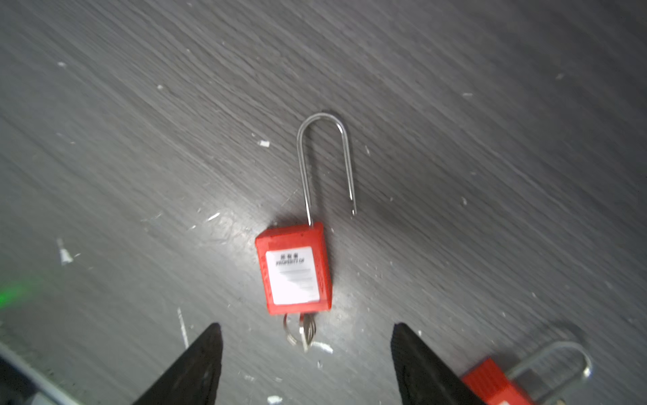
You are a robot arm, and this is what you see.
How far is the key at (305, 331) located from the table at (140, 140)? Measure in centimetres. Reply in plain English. The distance separating the key at (305, 331) and the table at (140, 140) is roughly 15.8cm.
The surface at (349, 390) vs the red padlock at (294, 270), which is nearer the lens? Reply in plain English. Depth-wise, of the surface at (349, 390) and the red padlock at (294, 270), the nearer is the red padlock at (294, 270).
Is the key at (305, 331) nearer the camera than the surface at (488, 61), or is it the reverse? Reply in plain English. In the comparison between the key at (305, 331) and the surface at (488, 61), the closer to the camera is the surface at (488, 61).
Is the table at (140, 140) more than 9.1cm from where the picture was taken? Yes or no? Yes.
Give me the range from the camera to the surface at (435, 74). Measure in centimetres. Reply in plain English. The surface at (435, 74) appears at a camera distance of 12.0cm.
